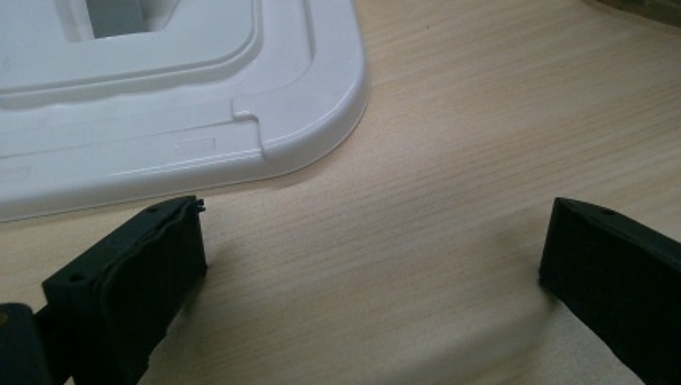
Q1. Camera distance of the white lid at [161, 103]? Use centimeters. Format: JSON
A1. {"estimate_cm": 11.7}

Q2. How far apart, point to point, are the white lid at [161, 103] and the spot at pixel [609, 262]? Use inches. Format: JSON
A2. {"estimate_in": 5.2}

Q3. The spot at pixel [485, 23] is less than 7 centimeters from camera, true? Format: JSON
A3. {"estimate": false}

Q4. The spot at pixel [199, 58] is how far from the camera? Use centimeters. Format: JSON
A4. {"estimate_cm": 11.9}

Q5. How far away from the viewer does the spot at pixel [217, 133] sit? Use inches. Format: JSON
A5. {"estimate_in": 4.3}

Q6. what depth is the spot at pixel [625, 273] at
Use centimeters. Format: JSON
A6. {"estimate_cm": 6.5}

